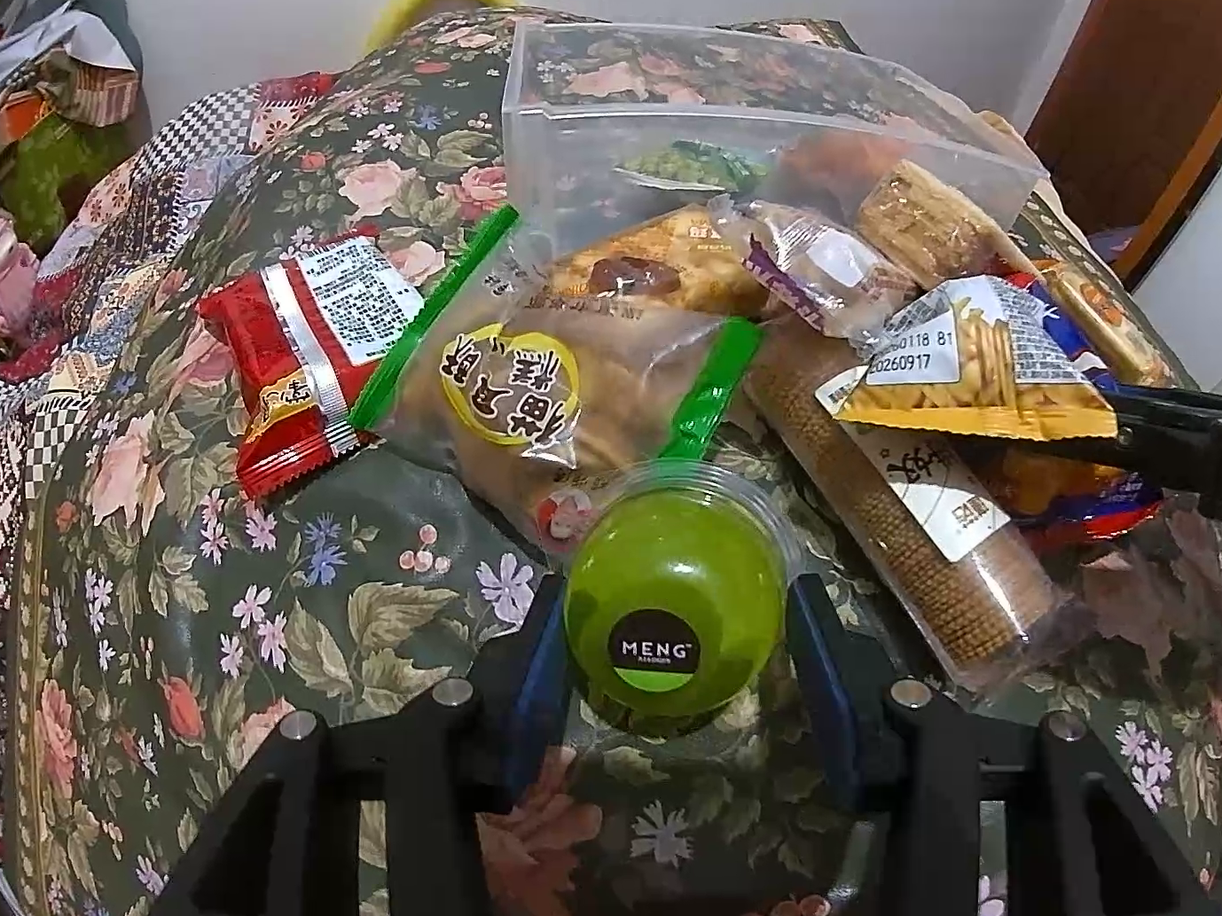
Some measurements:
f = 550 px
Q1. What's the z-distance of the green jelly cup from the camera? Give it in centimeters.
A1. I'd say 9.4 centimeters.

Q2. Would you say the green jelly cup is wider than 5.8 centimeters? Write 1 for yes and 0 for no.
A2. 0

Q3. If you measured straight from the red snack packet at (303,355) to the green jelly cup at (676,618) with a ruler, what would you get? Give it in centimeters.
A3. Around 14.5 centimeters, point to point.

